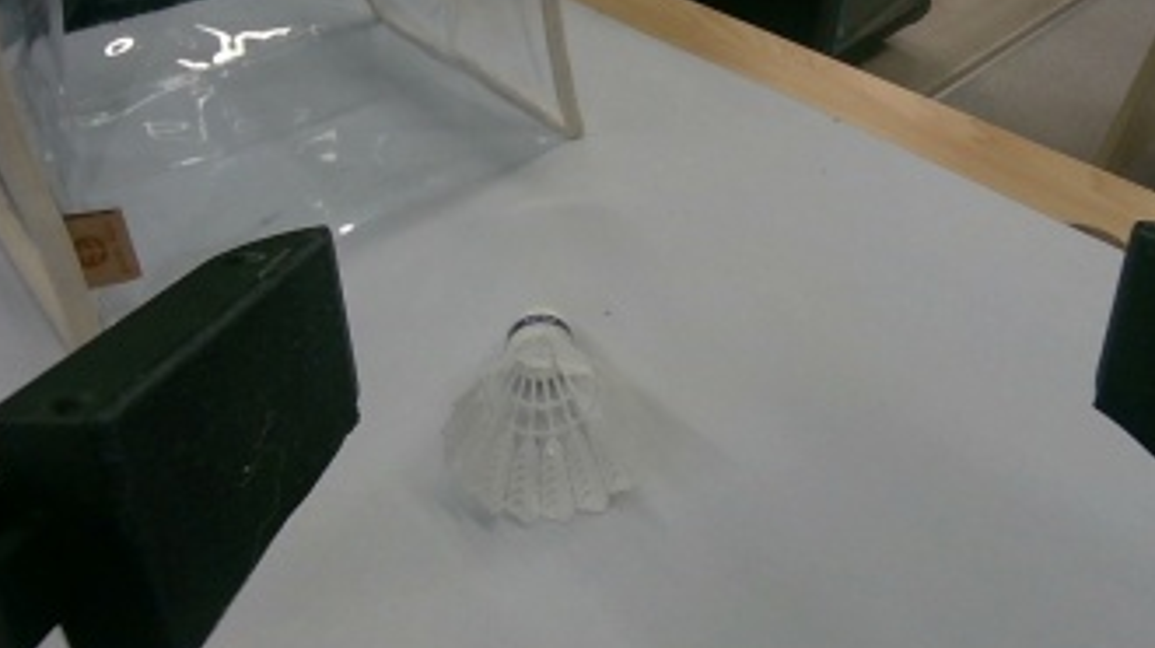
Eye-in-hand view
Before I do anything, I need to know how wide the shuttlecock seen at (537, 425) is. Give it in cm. 5.5cm
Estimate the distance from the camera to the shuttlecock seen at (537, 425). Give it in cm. 27.6cm
